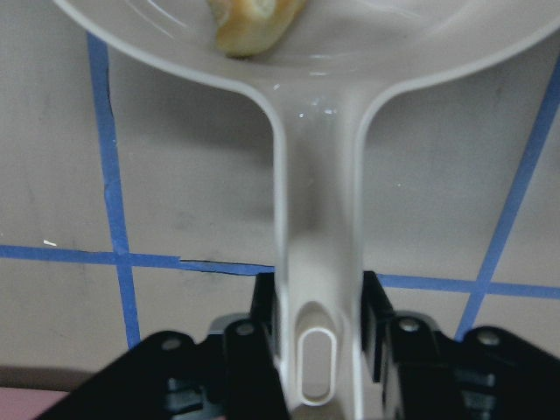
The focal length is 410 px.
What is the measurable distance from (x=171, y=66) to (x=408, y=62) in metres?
0.097

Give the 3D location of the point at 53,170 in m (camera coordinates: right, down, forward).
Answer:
(-0.133, -0.022, 0.234)

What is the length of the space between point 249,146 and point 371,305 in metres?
0.126

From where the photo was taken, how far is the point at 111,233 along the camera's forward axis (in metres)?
0.252

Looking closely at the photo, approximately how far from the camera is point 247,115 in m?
0.220

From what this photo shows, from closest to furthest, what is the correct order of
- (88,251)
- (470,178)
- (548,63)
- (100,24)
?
(100,24)
(548,63)
(470,178)
(88,251)

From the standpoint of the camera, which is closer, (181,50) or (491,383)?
(491,383)

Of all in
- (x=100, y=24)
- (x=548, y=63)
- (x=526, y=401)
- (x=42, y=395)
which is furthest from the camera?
(x=42, y=395)

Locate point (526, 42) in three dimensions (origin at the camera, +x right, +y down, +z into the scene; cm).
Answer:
(9.1, -6.3, 15.5)

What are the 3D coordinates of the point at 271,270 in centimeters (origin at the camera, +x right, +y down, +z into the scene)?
(-1.0, 4.0, 26.5)

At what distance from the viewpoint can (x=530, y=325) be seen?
0.282 metres

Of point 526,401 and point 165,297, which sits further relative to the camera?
point 165,297

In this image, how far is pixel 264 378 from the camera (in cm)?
8.9

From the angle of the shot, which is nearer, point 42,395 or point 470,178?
point 470,178

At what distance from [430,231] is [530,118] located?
0.082m

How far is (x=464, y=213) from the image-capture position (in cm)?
24.5

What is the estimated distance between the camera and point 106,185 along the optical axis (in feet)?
0.781

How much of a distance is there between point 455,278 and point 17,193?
0.274 meters

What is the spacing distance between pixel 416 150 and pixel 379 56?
0.208 ft

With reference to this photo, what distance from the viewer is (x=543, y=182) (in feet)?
0.777

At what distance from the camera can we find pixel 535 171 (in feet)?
0.767

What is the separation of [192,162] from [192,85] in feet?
0.140

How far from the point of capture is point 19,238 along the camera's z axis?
9.96 inches
